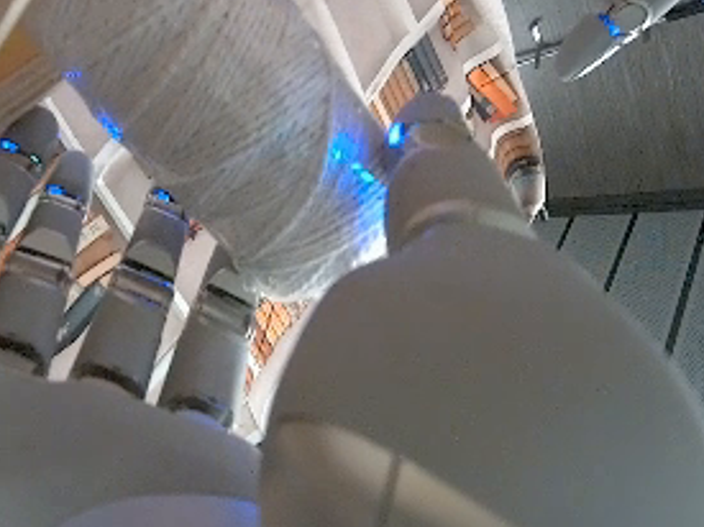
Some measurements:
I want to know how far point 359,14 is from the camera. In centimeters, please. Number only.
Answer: 82.3
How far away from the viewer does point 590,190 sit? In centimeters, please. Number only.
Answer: 239.8
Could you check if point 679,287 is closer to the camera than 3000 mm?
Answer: yes
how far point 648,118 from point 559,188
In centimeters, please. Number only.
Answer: 38.9
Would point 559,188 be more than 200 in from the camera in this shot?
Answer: no
